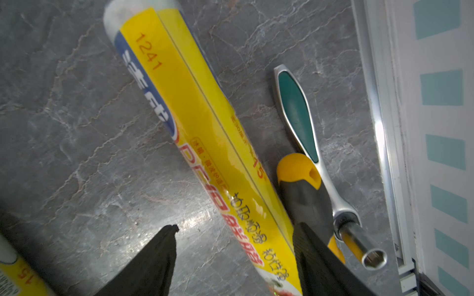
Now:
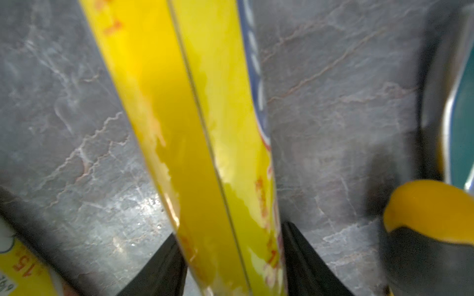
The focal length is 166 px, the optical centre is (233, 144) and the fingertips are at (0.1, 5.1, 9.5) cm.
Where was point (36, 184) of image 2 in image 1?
[39, 206]
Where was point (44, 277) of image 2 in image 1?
[41, 286]
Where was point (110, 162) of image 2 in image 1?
[98, 177]
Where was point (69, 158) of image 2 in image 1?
[67, 180]
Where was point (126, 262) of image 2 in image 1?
[110, 263]
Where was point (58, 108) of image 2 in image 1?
[62, 146]
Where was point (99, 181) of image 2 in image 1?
[89, 194]
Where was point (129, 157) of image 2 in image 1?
[112, 172]
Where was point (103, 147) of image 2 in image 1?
[93, 168]
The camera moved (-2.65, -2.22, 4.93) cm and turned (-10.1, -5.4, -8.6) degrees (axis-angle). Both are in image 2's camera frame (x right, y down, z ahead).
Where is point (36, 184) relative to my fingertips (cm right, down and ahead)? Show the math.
In image 1: (39, 206)
Lens distortion: small
Without the rotation = (39, 206) rotated by (10.1, 5.4, 8.6) degrees = (74, 146)
Parallax in x = 74 - 36 = 38 px
Pixels from centre = 74 - 233 = -159 px
Depth = (focal length × move right - pixels from centre × move ahead) / parallax = (166 × (-2.65) - (-159) × 4.93) / 38 = (-439.9 - (-783.87)) / 38 = 343.97 / 38 = 9.1 cm
Right of the camera = (x - centre x) × depth / focal length = (36 - 233) × 9.1 / 166 = -10.8 cm
Down from the camera = (y - centre y) × depth / focal length = (184 - 144) × 9.1 / 166 = 2.2 cm
Offset = (right, down, depth) - fingertips = (-10.8, 2.2, 9.1) - (0.1, 5.1, 9.5) = (-10.9, -2.9, -0.4) cm
If I closed now, would that point be between the fingertips? no
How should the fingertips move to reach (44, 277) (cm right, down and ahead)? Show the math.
In image 1: (41, 286)
Lens distortion: small
Without the rotation = (41, 286) rotated by (10.1, 5.4, 8.6) degrees = (77, 209)
Parallax in y = 209 - 277 = -68 px
Pixels from centre = 209 - 144 = 65 px
Depth = (focal length × move down - pixels from centre × move ahead) / parallax = (166 × (-2.22) - 65 × 4.93) / (-68) = (-368.52 - 320.45) / (-68) = -688.97 / (-68) = 10.1 cm
Right of the camera ≈ -11.5 cm
Down from the camera ≈ 7.6 cm
Offset = (right, down, depth) - fingertips = (-11.5, 7.6, 10.1) - (0.1, 5.1, 9.5) = (-11.6, 2.5, 0.6) cm
If I closed now, would that point be between the fingertips? no
